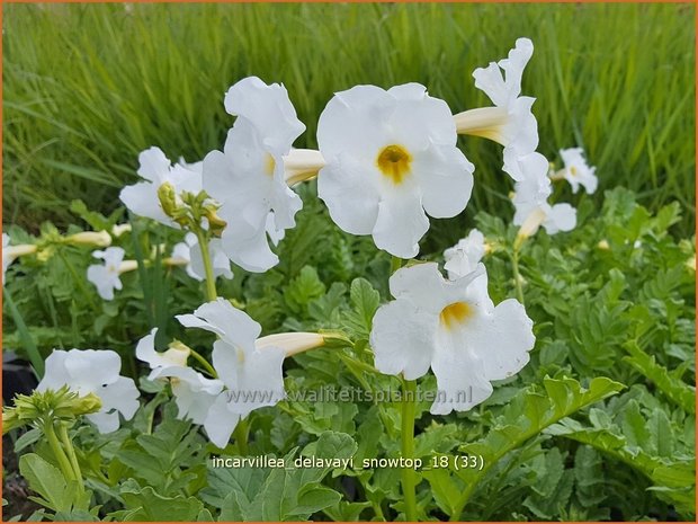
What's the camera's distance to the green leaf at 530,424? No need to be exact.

21 inches

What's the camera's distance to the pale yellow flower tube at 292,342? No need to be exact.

20 inches

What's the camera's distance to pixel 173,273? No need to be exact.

30 inches

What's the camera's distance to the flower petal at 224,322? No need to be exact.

19 inches

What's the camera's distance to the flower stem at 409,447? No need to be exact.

20 inches

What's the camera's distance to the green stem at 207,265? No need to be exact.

23 inches

